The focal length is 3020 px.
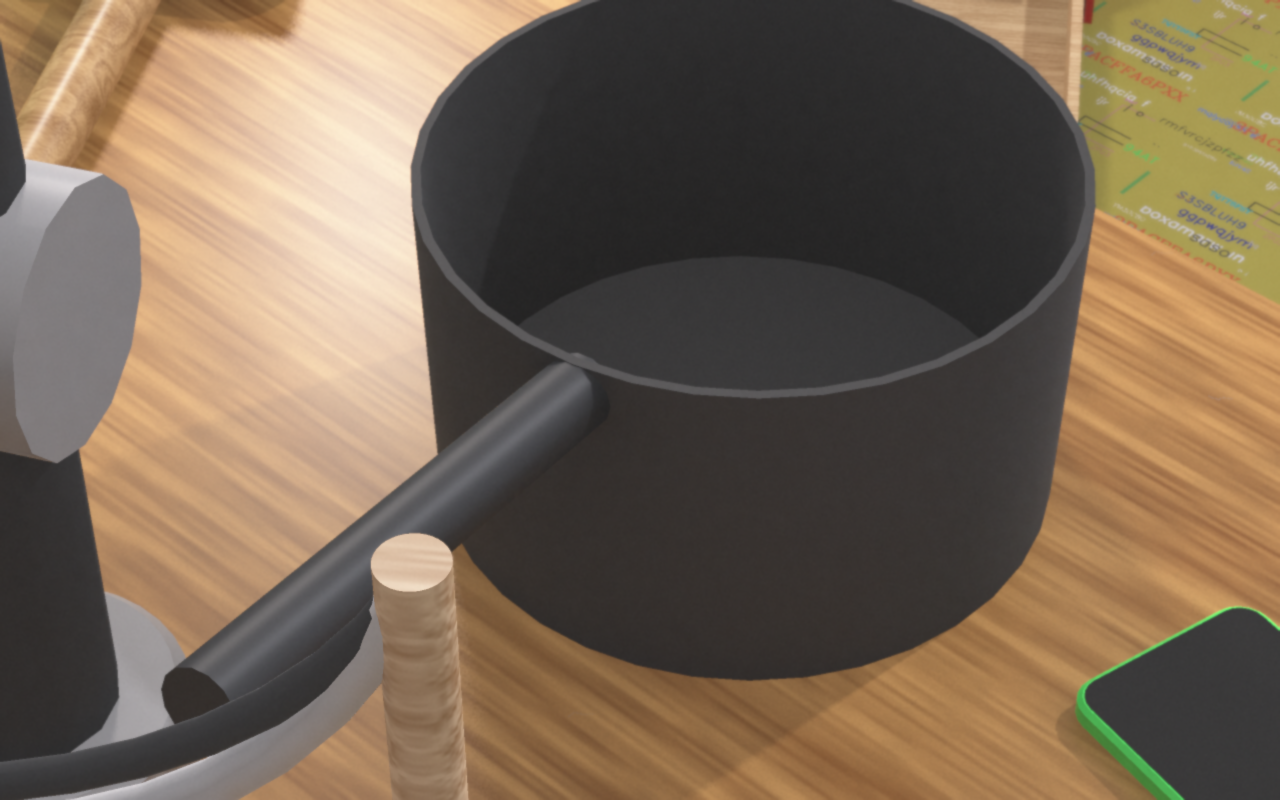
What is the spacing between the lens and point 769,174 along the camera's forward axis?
3.287 feet

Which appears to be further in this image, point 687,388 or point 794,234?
point 794,234

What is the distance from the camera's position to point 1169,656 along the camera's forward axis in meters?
0.882

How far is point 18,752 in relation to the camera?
0.813 metres

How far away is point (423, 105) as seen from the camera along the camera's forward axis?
1.096 metres

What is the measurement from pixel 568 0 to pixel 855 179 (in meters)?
0.196

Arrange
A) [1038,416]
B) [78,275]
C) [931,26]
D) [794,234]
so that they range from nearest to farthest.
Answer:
[78,275] < [1038,416] < [931,26] < [794,234]

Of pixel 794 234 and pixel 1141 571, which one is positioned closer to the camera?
pixel 1141 571

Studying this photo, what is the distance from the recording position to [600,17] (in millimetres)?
949

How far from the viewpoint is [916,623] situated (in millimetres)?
889

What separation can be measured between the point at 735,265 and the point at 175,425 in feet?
0.645

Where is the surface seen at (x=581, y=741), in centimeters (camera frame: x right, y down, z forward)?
(-1.7, 9.8, 87.0)

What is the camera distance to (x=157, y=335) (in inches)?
39.46

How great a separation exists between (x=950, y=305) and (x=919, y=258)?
0.019 m

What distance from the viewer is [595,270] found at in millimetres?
1012

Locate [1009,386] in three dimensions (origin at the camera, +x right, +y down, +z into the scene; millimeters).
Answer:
(104, -4, 846)

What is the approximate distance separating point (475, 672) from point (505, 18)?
33.3 cm
